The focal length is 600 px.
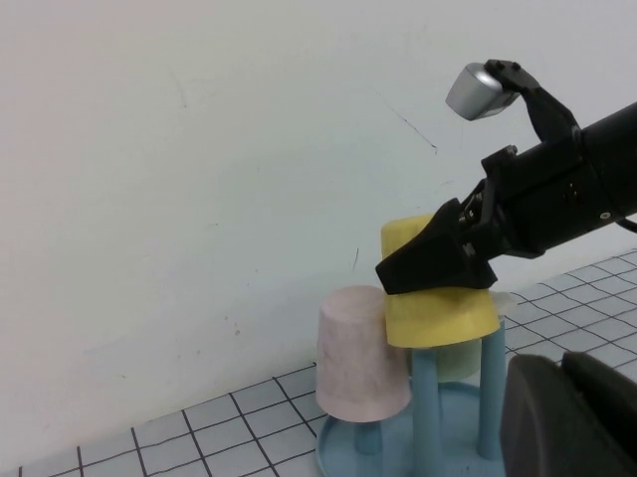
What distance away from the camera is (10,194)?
17.91 inches

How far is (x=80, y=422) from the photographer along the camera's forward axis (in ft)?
1.74

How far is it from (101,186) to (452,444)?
35.0cm

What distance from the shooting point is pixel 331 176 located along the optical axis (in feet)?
1.95

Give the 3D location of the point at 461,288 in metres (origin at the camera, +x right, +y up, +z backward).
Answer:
(0.089, -0.028, -0.384)

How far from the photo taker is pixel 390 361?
43.1 cm

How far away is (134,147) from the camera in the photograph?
0.49 m

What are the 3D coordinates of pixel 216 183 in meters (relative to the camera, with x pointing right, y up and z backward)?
(-0.092, 0.054, -0.535)

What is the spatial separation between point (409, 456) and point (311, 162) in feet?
0.91

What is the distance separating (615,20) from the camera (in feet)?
2.39

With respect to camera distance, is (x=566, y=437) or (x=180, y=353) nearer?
(x=566, y=437)

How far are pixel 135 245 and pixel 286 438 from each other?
209mm

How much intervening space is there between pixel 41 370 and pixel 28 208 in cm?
13.7

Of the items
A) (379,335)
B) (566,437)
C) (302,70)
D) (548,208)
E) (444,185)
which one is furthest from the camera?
(444,185)

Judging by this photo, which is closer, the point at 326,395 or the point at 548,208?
the point at 548,208

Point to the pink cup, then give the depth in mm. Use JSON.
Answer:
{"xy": [360, 353], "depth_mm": 426}

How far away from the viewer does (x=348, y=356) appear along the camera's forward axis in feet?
1.40

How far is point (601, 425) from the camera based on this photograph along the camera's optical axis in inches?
3.37
